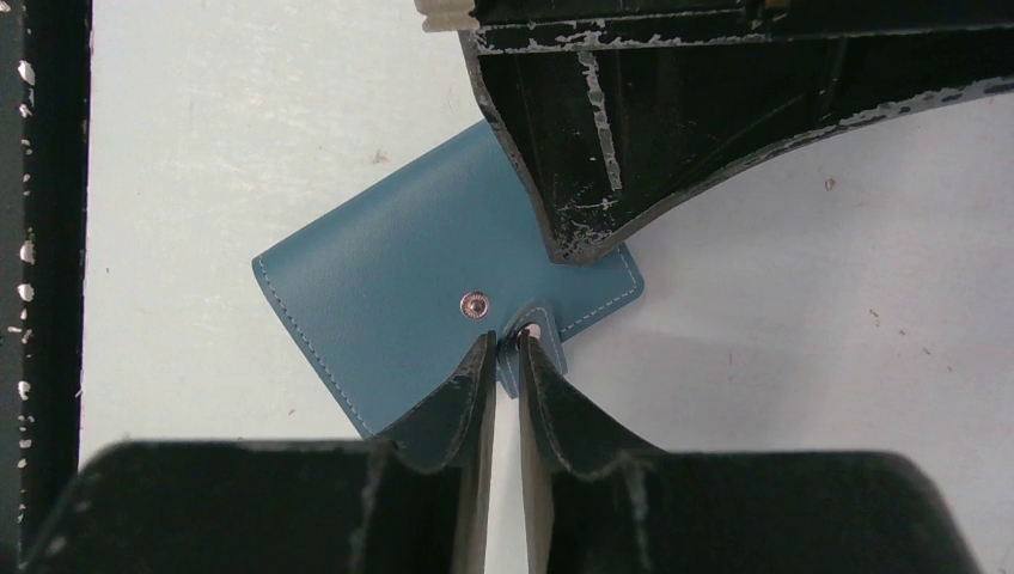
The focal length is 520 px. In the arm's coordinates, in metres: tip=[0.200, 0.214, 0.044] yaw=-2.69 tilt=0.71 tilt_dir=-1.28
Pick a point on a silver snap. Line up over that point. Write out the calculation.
Silver snap: pixel (474, 301)
Going straight down, the gripper lands at: (500, 331)
Gap right in the picture ≈ -0.008 m
Gap up in the picture ≈ 0.009 m
Picture right, in the arm's axes = (cos(yaw), sin(yaw)) = (cos(-2.69), sin(-2.69)) = (-0.900, -0.436)
Picture up, in the arm's axes = (-sin(yaw), cos(yaw)) = (0.436, -0.900)
Move = gap right * picture right + gap up * picture up = -0.008 * (-0.900, -0.436) + 0.009 * (0.436, -0.900) = (0.011, -0.005) m
Goal = tip + move = (0.200, 0.214) + (0.011, -0.005) = (0.211, 0.209) m
Length of the move = sqrt(0.011^2 + (-0.005)^2) = 0.012 m
Lined up to begin with (within 0.02 m)? 0.012 < 0.02, so yes
